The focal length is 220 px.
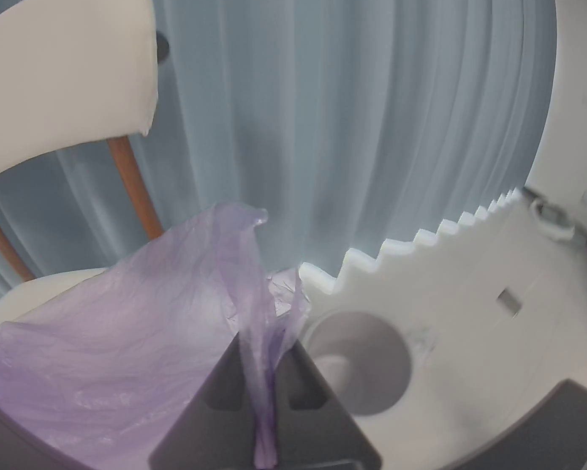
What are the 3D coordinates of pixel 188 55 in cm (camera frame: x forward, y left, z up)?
(25.3, 16.0, 28.5)

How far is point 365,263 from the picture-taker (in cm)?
92.6

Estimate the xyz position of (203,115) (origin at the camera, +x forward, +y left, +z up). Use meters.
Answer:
(0.340, 0.159, 0.216)

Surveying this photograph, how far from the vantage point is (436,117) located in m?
0.591

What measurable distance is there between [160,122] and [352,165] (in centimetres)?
44.5

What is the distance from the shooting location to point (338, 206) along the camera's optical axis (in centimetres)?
63.3

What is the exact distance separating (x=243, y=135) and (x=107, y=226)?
369 mm

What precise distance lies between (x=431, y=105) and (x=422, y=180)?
274 millimetres

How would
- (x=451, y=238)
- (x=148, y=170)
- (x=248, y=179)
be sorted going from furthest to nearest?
(x=451, y=238) > (x=248, y=179) > (x=148, y=170)

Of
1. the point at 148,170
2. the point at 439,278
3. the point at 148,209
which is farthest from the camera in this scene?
the point at 439,278

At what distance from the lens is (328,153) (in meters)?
0.550

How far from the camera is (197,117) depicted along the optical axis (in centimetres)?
32.6

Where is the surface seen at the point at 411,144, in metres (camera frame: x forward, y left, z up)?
(0.573, -0.349, 0.252)

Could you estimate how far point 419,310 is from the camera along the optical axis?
749 millimetres

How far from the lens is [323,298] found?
2.596ft

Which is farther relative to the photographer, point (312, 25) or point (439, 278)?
point (439, 278)

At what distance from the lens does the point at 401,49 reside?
423 millimetres

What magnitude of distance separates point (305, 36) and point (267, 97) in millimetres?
151

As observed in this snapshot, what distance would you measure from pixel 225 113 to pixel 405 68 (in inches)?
19.10

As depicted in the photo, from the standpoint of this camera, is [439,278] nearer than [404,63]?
No

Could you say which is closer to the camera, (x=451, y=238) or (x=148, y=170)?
(x=148, y=170)

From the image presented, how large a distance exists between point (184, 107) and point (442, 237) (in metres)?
1.243

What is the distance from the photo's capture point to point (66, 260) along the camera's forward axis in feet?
1.163
